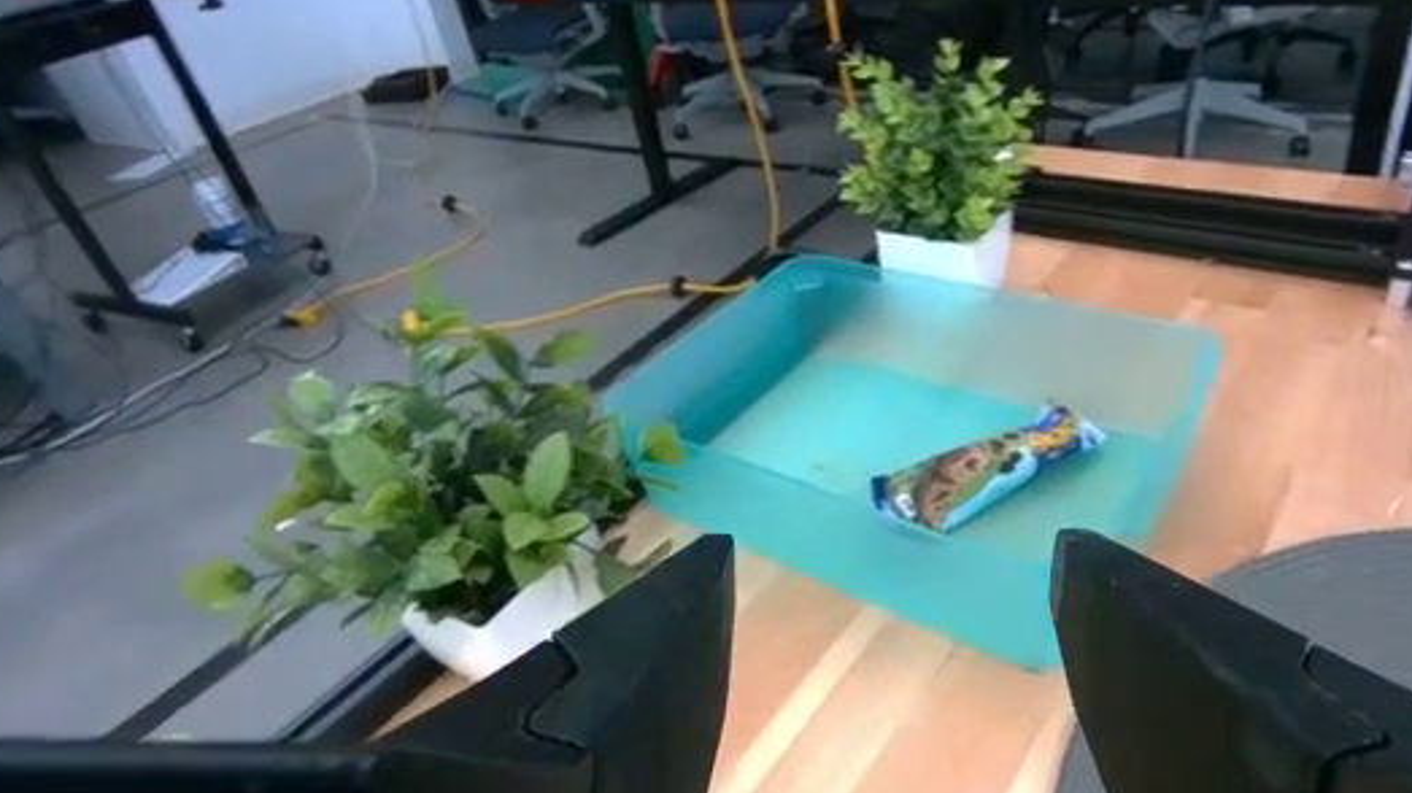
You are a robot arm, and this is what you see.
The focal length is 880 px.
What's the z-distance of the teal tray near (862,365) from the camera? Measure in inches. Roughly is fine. Roughly 22 inches.
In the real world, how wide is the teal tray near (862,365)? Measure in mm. I'd put it at 265 millimeters.
